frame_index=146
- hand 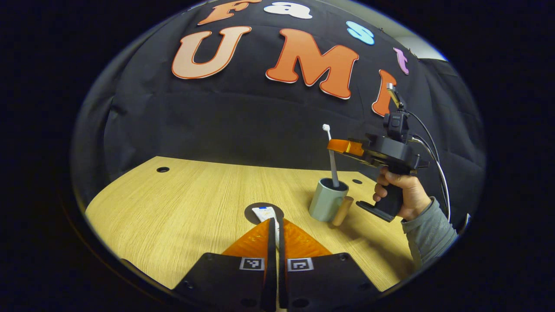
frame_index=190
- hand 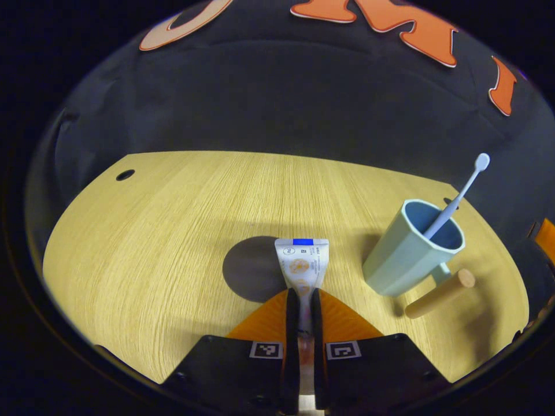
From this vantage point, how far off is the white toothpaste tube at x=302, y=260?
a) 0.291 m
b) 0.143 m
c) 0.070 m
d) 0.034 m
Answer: b
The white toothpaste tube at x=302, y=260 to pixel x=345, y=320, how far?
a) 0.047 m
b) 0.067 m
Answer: b
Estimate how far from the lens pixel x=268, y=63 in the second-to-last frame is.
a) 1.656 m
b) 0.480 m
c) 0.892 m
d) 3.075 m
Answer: b
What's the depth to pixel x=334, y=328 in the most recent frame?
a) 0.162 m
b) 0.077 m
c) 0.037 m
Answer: b
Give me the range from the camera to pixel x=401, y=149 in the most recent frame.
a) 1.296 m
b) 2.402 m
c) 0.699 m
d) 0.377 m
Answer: d
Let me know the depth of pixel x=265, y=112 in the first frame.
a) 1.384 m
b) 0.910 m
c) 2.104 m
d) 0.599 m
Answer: d
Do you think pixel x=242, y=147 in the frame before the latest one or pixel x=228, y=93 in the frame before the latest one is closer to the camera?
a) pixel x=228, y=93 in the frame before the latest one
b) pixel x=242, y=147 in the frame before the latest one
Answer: a
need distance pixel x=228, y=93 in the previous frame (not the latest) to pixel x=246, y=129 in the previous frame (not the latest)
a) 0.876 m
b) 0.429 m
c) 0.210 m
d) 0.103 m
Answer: c
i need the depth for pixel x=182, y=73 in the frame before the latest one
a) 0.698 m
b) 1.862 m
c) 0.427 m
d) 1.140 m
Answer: c
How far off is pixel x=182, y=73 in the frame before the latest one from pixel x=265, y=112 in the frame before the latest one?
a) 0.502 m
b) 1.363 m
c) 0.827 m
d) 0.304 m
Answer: a
